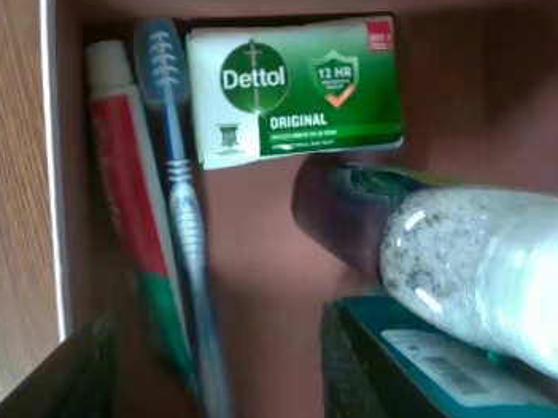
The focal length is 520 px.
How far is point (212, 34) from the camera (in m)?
0.21
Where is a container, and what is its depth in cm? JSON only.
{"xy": [539, 40], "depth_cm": 20.1}
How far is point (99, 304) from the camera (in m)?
0.23
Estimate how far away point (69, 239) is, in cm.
14.9
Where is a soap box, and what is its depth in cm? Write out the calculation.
Pixel: (296, 94)
Endpoints: (192, 99), (397, 81)
Size in the image = √((397 − 192)² + (99 − 81)²) = 206 px
Physical size ≈ 8.5 cm
Depth = focal length × physical size / size in the image = 520 × 8.5 / 206 = 21.5 cm
